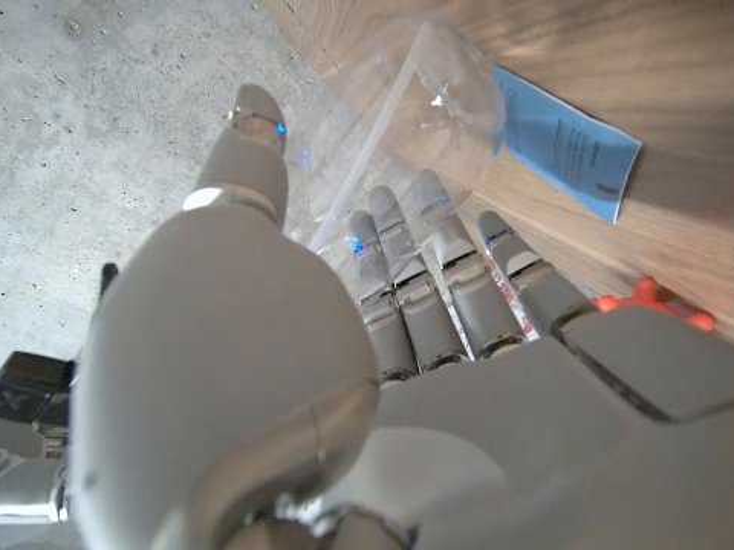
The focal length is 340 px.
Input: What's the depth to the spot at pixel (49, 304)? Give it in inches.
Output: It's 30.2 inches away.
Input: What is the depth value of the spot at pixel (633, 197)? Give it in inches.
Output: 6.1 inches from the camera.
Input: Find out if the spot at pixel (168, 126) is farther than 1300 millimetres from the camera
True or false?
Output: False
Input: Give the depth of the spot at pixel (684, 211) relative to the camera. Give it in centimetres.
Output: I'd estimate 13.3 centimetres.
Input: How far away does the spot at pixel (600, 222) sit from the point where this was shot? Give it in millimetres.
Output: It's roughly 196 millimetres from the lens.
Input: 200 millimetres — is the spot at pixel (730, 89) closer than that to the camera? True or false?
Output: True
